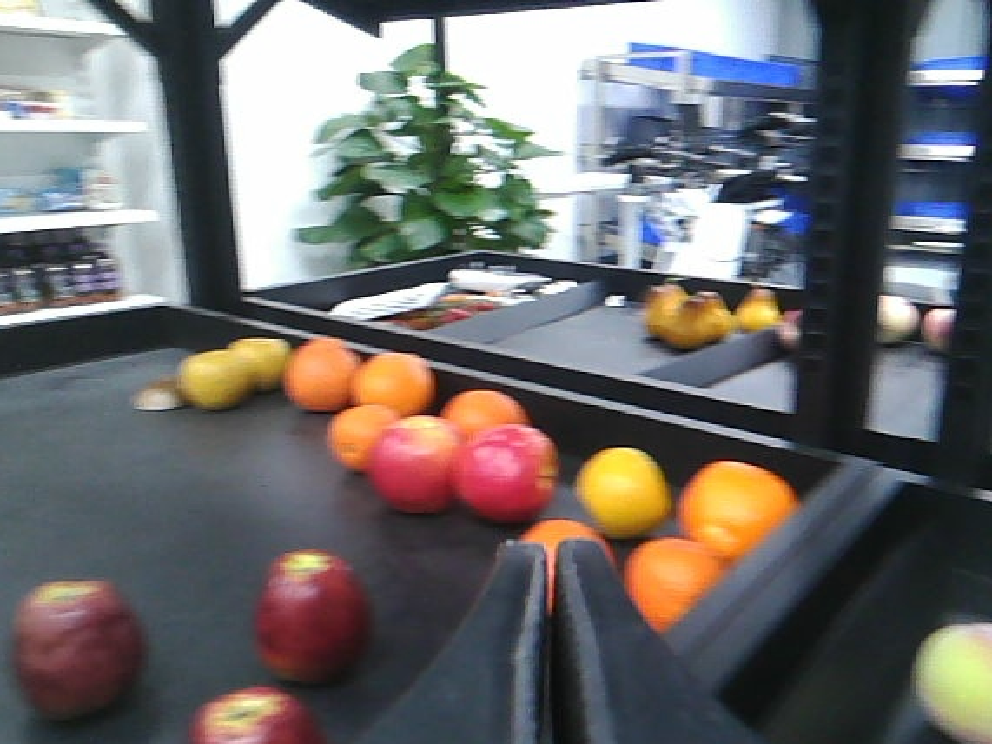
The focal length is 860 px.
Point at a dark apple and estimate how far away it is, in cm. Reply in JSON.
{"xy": [80, 651], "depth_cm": 50.8}
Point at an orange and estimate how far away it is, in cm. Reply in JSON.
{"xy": [732, 504], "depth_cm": 69.5}
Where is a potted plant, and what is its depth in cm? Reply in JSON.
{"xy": [428, 181], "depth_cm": 276.9}
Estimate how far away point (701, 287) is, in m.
1.684
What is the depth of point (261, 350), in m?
1.163
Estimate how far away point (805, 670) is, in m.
0.571
